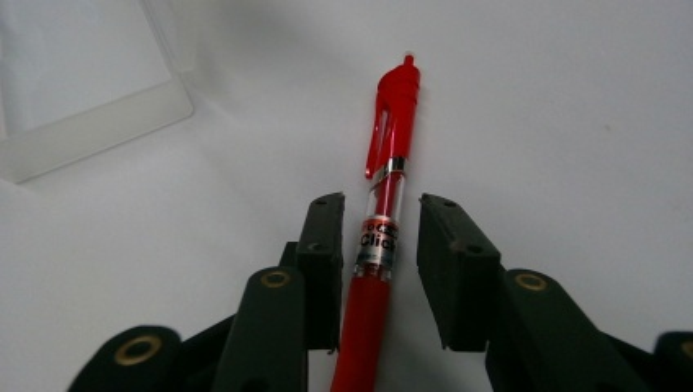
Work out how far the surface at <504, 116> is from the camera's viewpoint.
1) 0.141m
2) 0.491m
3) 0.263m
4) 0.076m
1) 0.141m
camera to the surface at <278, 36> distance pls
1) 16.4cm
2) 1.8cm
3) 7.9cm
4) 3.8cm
1) 16.4cm
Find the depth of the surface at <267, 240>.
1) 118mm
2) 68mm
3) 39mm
1) 118mm
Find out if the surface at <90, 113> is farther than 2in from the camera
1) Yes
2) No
1) Yes
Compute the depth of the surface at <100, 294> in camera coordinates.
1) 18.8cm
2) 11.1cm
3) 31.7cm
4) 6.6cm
2) 11.1cm
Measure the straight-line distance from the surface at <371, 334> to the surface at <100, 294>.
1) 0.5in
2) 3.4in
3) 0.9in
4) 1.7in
2) 3.4in
